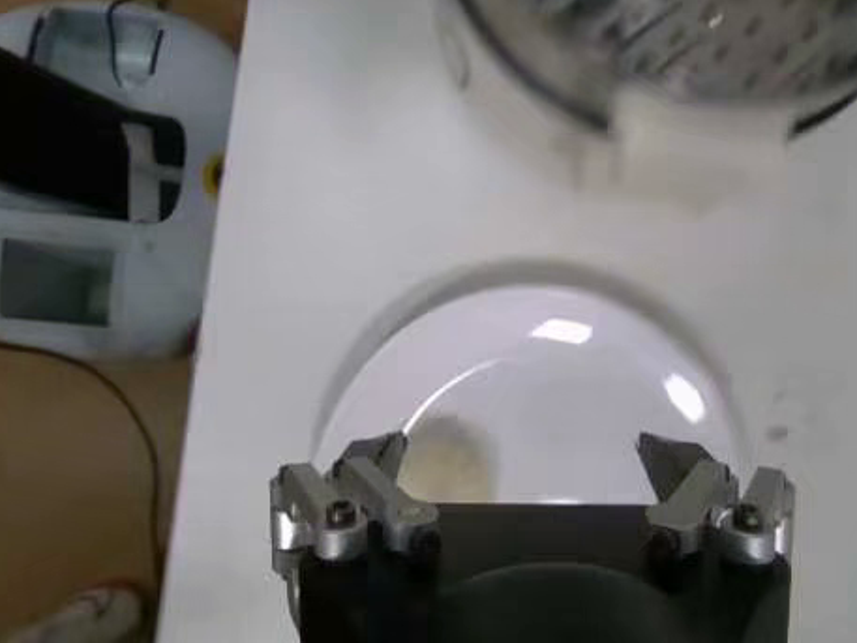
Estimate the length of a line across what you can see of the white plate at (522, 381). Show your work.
Actual size ~ 27.1 cm
Opposite edges: (346, 392), (721, 397)
Size in pixels = sqrt((721 - 346)**2 + (397 - 392)**2) = 375 px
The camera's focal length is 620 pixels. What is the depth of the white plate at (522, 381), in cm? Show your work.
Distance = focal length * actual size / size in pixels = 620 * 27.1 / 375 = 44.8 cm
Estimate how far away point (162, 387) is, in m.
1.157
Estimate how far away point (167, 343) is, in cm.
101.6
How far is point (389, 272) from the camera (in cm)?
47.4
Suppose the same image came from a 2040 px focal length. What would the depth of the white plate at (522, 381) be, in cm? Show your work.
Distance = focal length * actual size / size in pixels = 2040 * 27.1 / 375 = 147.4 cm
